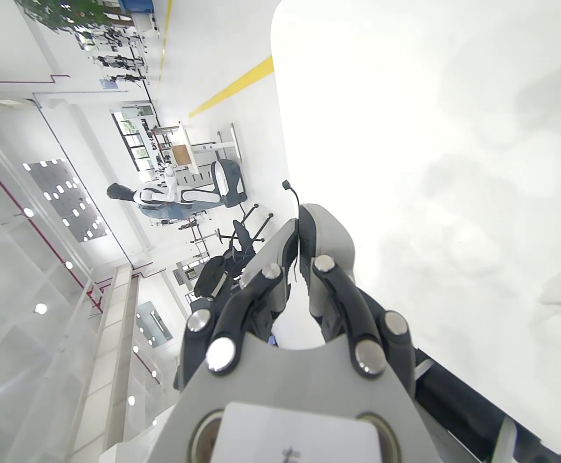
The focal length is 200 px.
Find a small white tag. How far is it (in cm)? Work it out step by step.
Pixel: (254, 433)
Opposite edges: (218, 432), (377, 432)
Size in pixels = 377 - 218 = 159 px
True size ~ 3.5 cm
Depth = focal length * true size / size in pixels = 200 * 3.5 / 159 = 4.4 cm
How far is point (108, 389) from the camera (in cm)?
384.5
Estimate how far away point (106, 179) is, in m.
5.181
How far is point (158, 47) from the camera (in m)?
4.232
